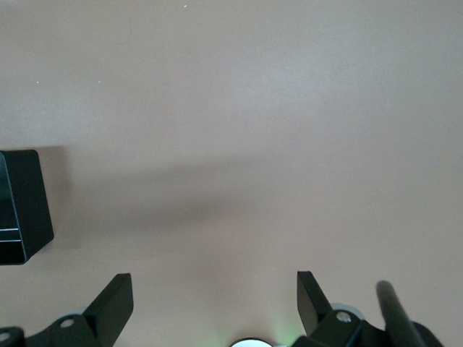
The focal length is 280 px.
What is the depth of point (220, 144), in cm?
61.1
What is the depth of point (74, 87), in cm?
60.4
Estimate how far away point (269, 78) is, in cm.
57.8
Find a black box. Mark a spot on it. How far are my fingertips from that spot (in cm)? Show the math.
Where the fingertips would meet: at (214, 276), depth ≈ 16.4 cm
Black box: at (26, 229), depth ≈ 57.7 cm
Forward = object depth - fingertip depth = 57.7 - 16.4 = 41.3 cm
Right of the fingertips ≈ -42.0 cm
Down from the fingertips ≈ 5.5 cm
Straight-line distance = √(forward² + right² + down²) = √(41.3² + (-42.0)² + 5.5²) = 59.2 cm
